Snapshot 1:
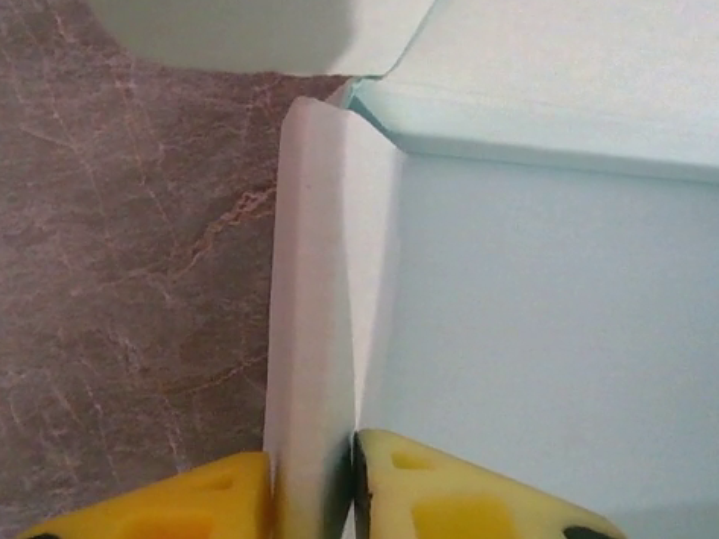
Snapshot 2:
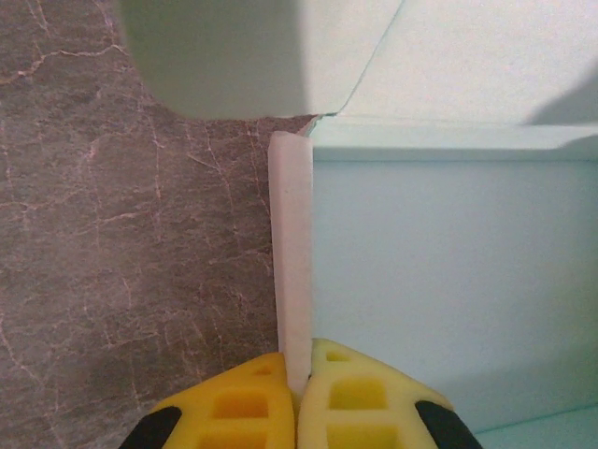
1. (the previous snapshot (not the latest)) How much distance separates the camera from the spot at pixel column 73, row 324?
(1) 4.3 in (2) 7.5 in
1
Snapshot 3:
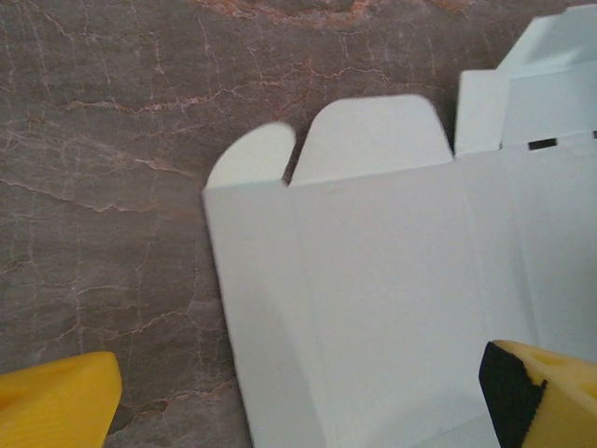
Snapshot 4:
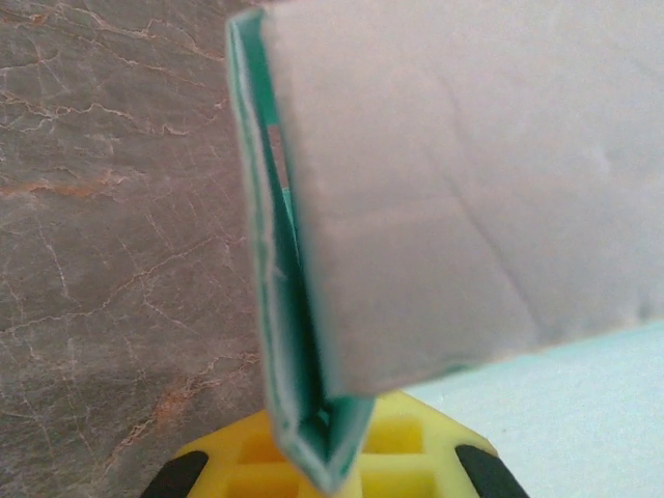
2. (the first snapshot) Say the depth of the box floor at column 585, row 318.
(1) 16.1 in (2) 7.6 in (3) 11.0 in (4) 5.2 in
4
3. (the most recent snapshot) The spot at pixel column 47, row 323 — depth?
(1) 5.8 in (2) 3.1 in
1
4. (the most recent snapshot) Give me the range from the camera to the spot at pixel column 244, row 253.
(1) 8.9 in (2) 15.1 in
1
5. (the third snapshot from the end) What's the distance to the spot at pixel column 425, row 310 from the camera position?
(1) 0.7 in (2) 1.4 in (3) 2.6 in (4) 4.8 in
4
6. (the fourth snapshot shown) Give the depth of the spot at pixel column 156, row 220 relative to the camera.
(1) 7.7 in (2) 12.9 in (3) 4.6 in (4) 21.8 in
1
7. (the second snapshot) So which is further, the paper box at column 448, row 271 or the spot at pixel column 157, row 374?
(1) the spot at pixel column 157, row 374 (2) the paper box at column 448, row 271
2
